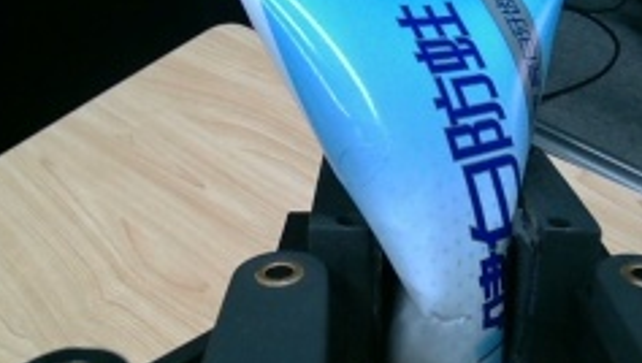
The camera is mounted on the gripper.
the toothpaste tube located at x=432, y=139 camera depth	79 mm
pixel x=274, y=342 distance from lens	63 mm
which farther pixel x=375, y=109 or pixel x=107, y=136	Pixel x=107, y=136
